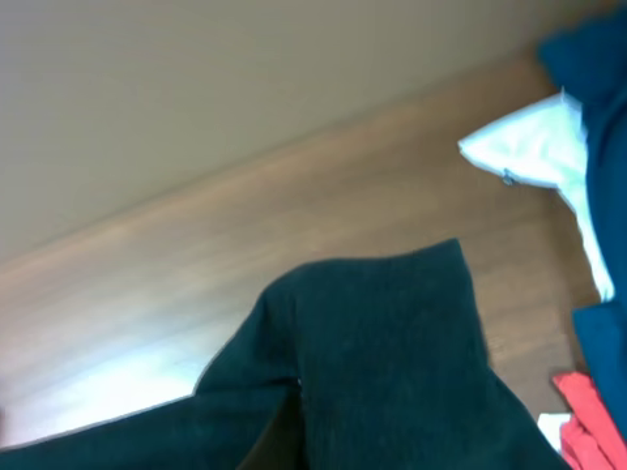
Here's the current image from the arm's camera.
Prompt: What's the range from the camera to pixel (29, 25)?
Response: Somewhere near 408 millimetres.

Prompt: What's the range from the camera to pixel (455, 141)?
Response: Somewhere near 578 millimetres.

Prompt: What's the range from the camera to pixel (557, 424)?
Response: Somewhere near 405 millimetres.

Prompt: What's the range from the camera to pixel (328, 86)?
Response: Somewhere near 567 millimetres.

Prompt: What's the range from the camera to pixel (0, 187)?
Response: Somewhere near 581 millimetres.

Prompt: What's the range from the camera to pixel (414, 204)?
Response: Somewhere near 557 millimetres.

